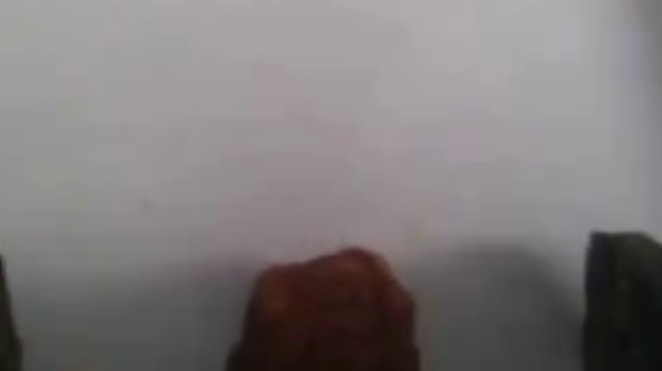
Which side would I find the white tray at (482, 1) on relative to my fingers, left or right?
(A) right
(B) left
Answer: A
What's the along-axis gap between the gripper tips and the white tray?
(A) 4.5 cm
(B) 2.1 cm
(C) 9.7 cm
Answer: B
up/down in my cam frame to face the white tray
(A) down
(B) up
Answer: B
